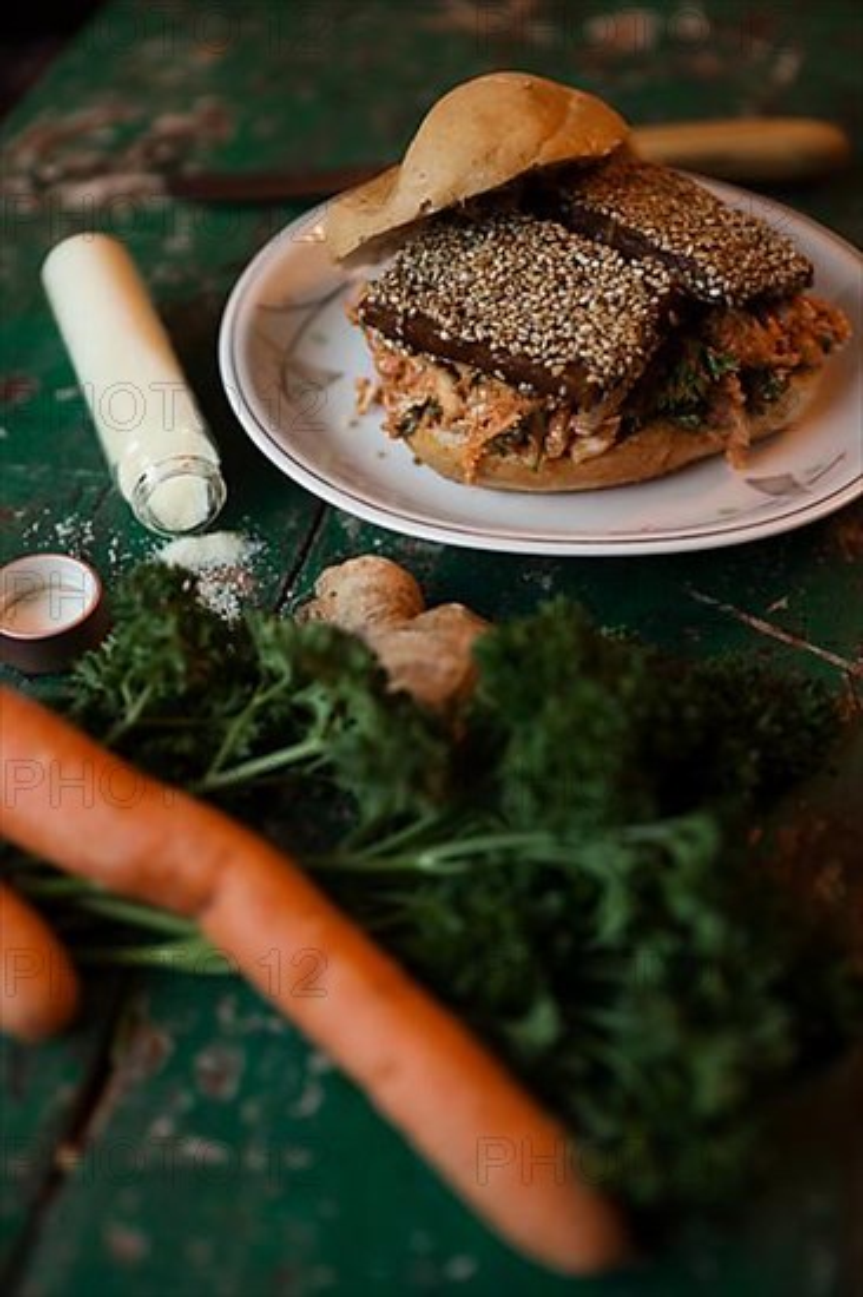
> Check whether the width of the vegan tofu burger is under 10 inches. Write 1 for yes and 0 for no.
1
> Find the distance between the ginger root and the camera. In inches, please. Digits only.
20.7
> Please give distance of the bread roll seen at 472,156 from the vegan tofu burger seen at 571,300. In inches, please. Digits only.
1.7
